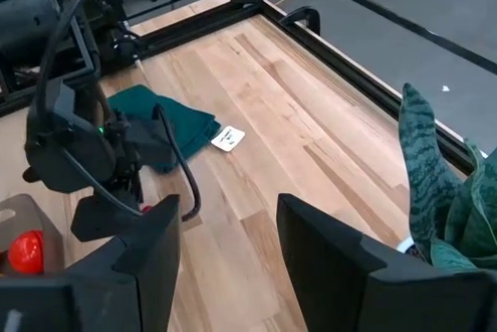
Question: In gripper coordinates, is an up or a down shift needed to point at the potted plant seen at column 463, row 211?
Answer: down

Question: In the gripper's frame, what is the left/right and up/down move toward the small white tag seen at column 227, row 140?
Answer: 1.1 inches to the right, then 4.4 inches down

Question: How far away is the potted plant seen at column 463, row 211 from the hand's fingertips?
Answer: about 8.1 inches

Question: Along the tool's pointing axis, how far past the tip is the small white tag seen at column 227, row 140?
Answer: about 15.6 inches

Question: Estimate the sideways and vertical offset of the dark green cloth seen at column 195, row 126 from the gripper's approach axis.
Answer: 1.0 inches to the left, then 3.8 inches down

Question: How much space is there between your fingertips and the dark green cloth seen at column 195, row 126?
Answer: about 17.0 inches

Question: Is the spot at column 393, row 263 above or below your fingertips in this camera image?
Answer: below

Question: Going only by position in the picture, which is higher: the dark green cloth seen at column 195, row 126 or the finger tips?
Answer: the dark green cloth seen at column 195, row 126

